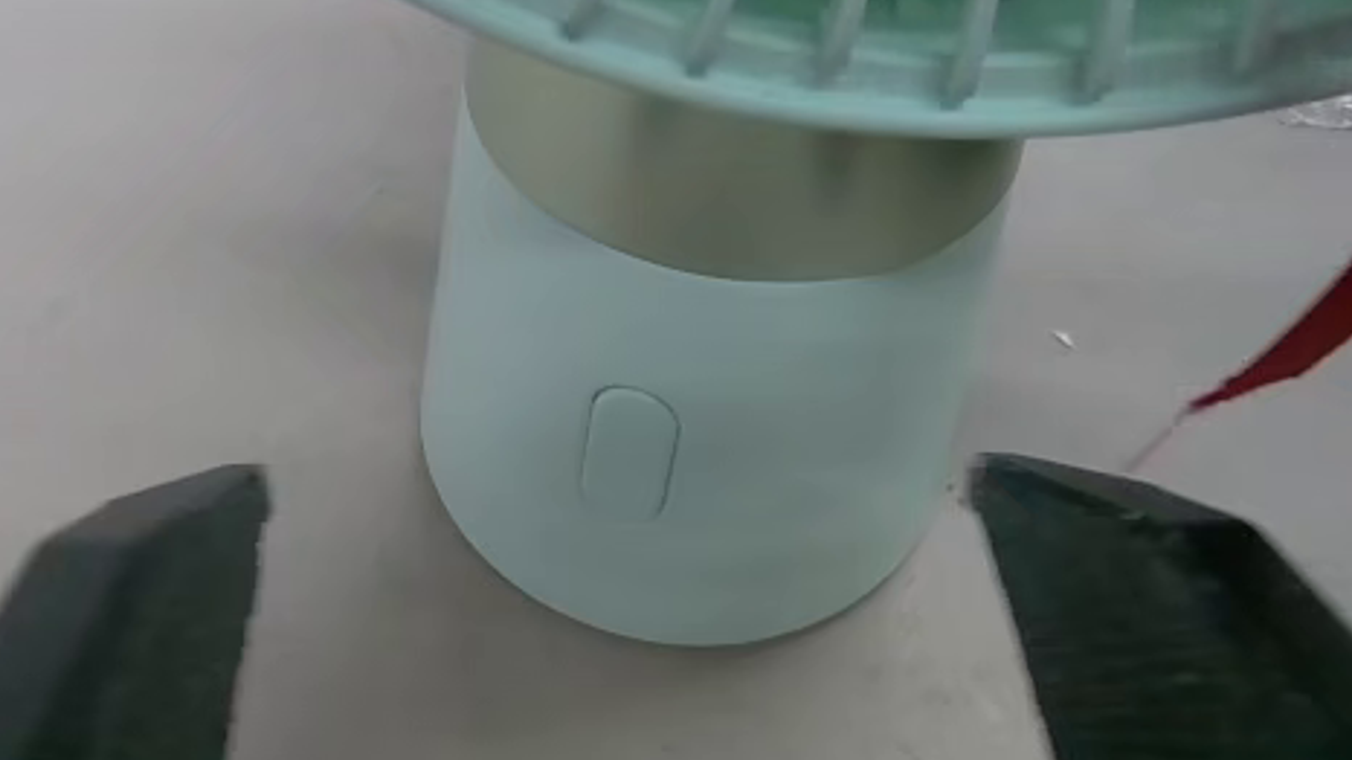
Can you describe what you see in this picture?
A close-up shows a pale blue-green cylindrical base, with a ribbed rim of similar colour above it, standing on a light grey surface between two dark gripper fingers, with something red at the right edge.

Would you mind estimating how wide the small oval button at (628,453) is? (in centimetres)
about 1.1 cm

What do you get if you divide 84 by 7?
84 divided by 7 is 12.

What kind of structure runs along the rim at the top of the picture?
Evenly spaced ribs

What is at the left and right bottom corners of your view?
Dark gripper fingers

